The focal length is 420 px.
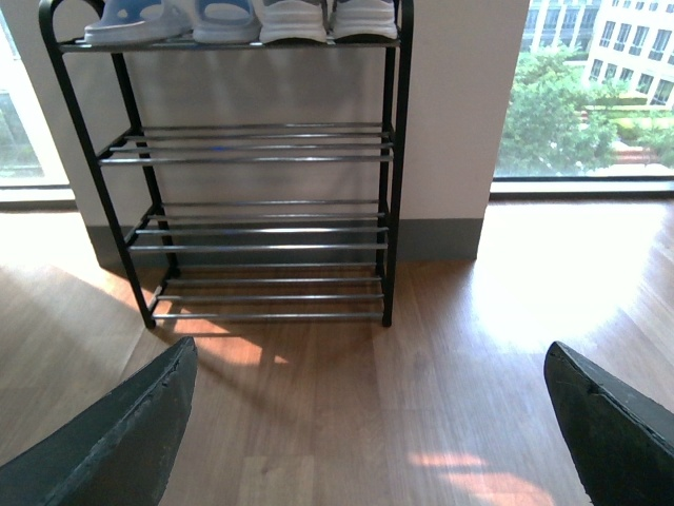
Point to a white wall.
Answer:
(453,105)

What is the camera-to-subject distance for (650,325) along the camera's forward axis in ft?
2.765

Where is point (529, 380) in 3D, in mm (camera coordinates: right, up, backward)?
(333, -212, -723)

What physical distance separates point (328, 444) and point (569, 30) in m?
1.210

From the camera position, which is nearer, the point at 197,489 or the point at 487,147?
the point at 197,489

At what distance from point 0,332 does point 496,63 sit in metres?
1.104

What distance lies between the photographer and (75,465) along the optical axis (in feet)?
0.198

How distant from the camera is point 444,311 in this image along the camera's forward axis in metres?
0.880

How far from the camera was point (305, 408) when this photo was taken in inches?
26.97

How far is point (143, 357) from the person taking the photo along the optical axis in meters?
0.775

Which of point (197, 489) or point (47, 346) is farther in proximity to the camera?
point (47, 346)

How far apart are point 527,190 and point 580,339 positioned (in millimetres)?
648

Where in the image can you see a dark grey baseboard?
(437, 238)

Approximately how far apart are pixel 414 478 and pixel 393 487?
3.4 cm

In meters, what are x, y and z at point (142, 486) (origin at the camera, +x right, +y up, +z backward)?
(-0.036, -0.042, -0.077)

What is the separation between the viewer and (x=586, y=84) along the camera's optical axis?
47.14 inches

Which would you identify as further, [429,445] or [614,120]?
[614,120]

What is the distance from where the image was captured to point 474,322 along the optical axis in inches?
33.48

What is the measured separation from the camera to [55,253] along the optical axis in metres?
1.094
